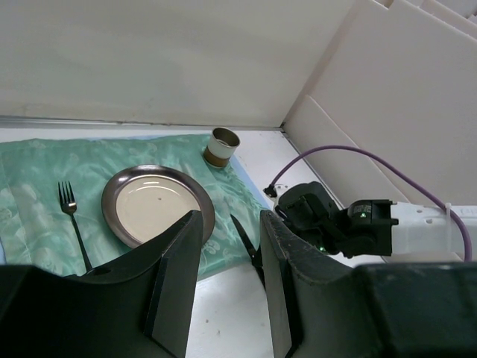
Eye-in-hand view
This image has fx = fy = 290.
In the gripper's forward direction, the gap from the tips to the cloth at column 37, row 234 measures 14.1 cm.
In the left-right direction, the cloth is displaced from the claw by 31.1 cm left.
